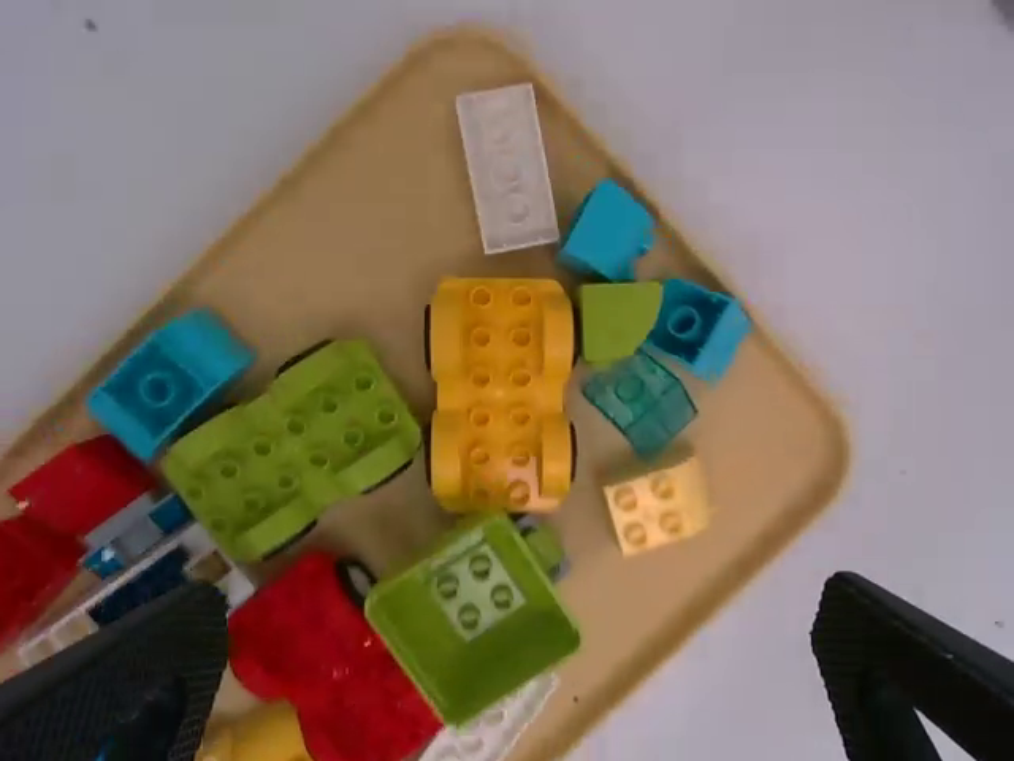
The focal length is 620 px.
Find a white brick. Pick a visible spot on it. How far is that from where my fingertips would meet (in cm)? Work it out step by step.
Where the fingertips would meet: pixel (523, 611), depth ≈ 9.5 cm
White brick: pixel (510, 167), depth ≈ 25.9 cm
Forward = object depth - fingertip depth = 25.9 - 9.5 = 16.4 cm
Right of the fingertips ≈ -0.5 cm
Down from the fingertips ≈ -12.6 cm
Straight-line distance = √(forward² + right² + down²) = √(16.4² + (-0.5)² + (-12.6)²) = 20.7 cm
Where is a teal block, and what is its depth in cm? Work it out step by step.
Location: (170, 382)
Edge pixels: (117, 436), (227, 327)
Size in pixels = √((227 - 117)² + (436 - 327)²) = 155 px
Actual size ≈ 6.0 cm
Distance from the camera = focal length · actual size / size in pixels = 620 · 6.0 / 155 = 24.0 cm
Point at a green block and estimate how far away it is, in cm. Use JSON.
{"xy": [477, 611], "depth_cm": 25.7}
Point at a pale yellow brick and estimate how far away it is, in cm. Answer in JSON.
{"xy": [658, 504], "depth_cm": 26.9}
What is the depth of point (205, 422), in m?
0.266
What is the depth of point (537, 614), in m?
0.253
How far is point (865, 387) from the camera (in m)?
0.294
